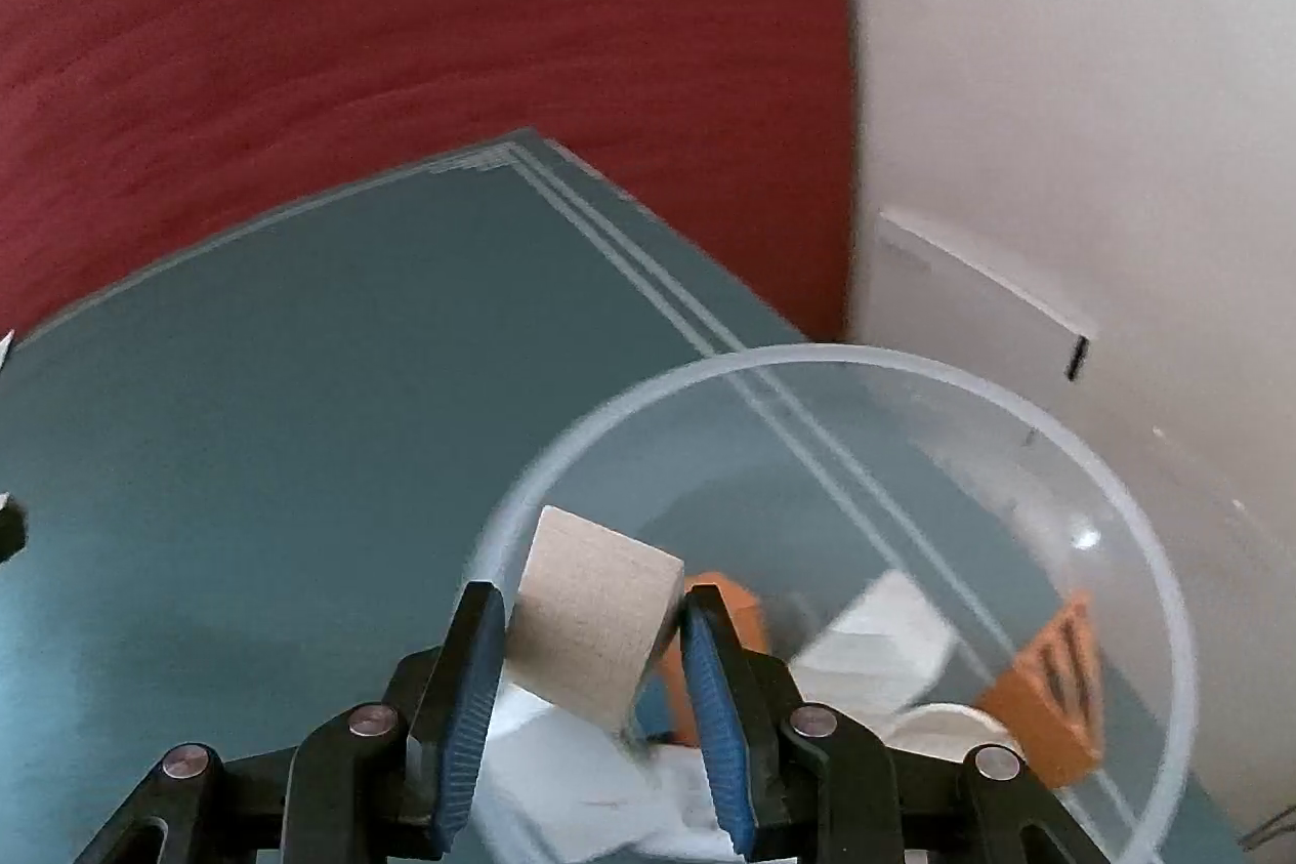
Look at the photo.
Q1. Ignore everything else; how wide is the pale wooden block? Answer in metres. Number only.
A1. 0.030

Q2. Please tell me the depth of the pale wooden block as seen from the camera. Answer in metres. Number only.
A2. 0.115

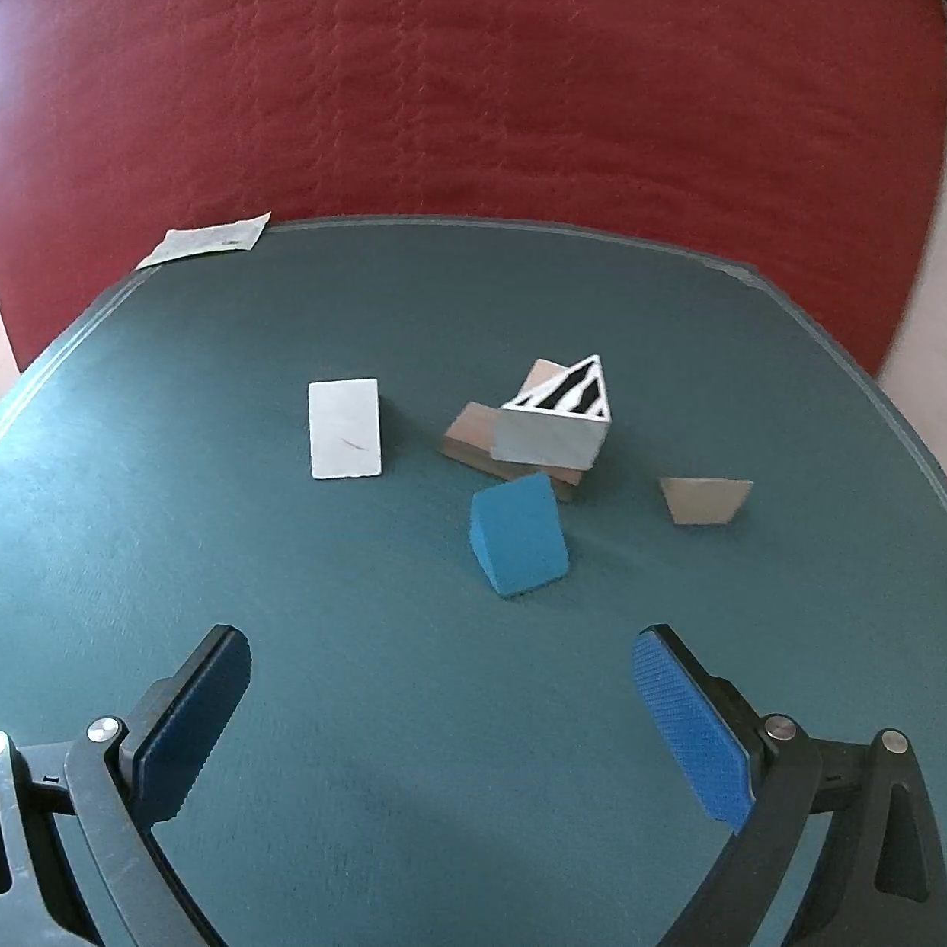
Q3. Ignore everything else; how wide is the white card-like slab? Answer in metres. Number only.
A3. 0.036

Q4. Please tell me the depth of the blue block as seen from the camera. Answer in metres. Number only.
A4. 0.181

